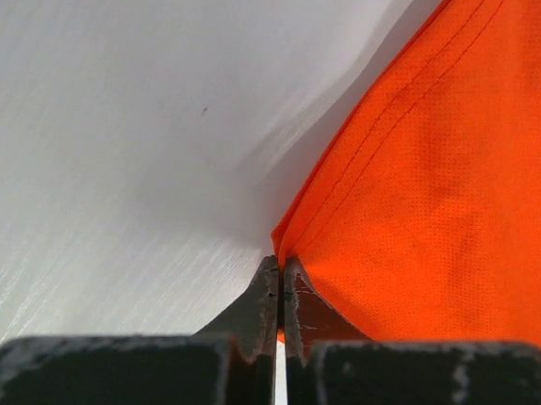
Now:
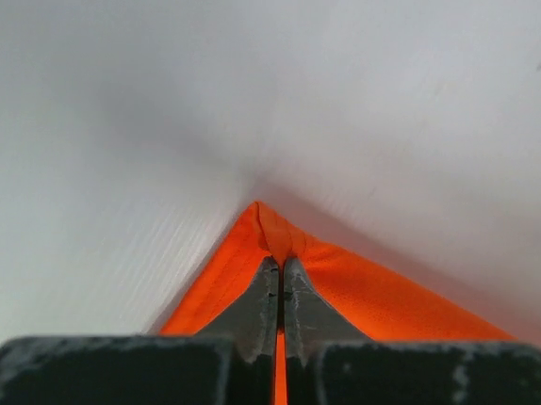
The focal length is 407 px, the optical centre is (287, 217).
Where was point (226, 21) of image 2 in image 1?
out of view
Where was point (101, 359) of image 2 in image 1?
on the gripper
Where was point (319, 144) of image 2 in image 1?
out of view
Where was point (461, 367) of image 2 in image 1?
on the gripper
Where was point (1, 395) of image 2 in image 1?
on the gripper
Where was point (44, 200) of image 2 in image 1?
out of view
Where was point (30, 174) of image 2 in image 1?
out of view
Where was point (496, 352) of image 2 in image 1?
on the gripper
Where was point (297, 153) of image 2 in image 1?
out of view
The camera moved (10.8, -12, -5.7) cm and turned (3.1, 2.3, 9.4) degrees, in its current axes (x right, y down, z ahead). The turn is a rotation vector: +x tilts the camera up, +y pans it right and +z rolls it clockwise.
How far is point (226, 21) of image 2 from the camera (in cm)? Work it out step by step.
Same point in image 1: out of view, so can't triangulate
Depth ≈ 17.1 cm
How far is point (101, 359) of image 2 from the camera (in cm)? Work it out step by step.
Same point in image 1: it moves with the camera, so can't triangulate
Depth ≈ 3.4 cm
